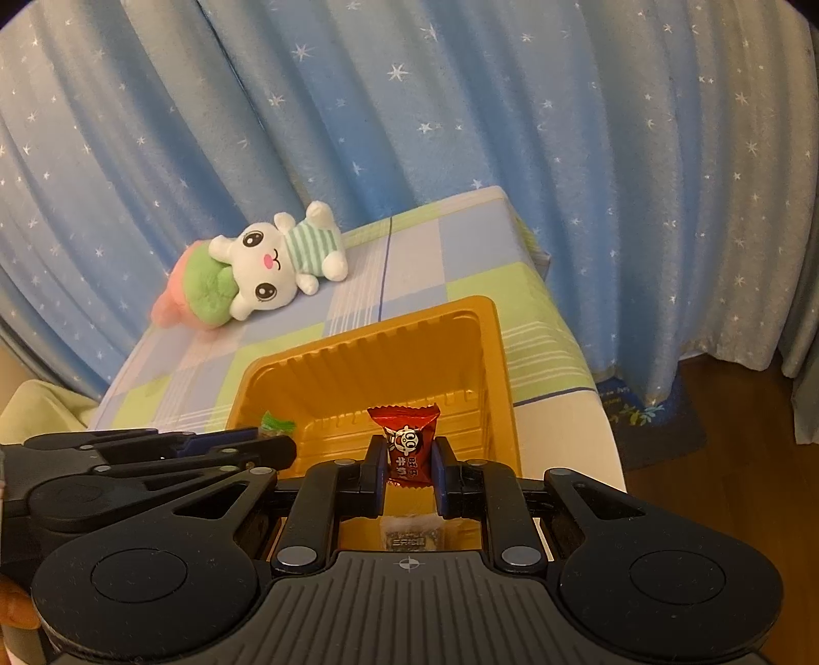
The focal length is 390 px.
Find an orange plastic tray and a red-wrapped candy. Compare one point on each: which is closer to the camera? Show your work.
Orange plastic tray: at (492, 358), depth ≈ 22.1 cm
Red-wrapped candy: at (407, 435), depth ≈ 14.0 cm
Compare the depths: 14.0 < 22.1
Closer: red-wrapped candy
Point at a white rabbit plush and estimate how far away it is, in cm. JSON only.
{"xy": [266, 266], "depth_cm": 47.1}
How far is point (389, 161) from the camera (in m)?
0.618
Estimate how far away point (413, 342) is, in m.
0.279
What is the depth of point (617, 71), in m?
0.420
